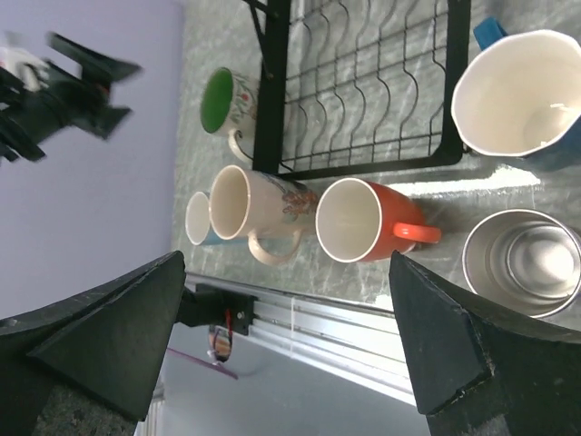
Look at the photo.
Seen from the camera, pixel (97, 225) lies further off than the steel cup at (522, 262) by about 50.2 centimeters.
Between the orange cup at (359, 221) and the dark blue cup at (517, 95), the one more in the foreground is the dark blue cup.
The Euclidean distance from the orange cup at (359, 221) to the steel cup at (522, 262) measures 16.0 centimeters.
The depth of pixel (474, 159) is 35.9 centimeters.
